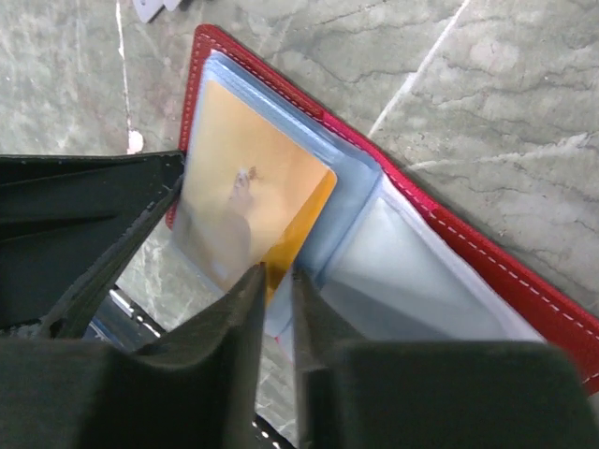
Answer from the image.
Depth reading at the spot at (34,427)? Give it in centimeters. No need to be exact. 3 cm.
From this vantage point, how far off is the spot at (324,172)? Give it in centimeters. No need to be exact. 12 cm.
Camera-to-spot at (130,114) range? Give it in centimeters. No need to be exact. 19 cm.
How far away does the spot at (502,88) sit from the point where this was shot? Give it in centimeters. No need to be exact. 9 cm.
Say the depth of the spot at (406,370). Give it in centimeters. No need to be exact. 3 cm.
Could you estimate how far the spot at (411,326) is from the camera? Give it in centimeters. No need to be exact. 13 cm.
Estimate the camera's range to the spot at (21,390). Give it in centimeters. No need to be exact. 3 cm.
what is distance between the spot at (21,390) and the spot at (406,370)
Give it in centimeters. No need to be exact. 3 cm.
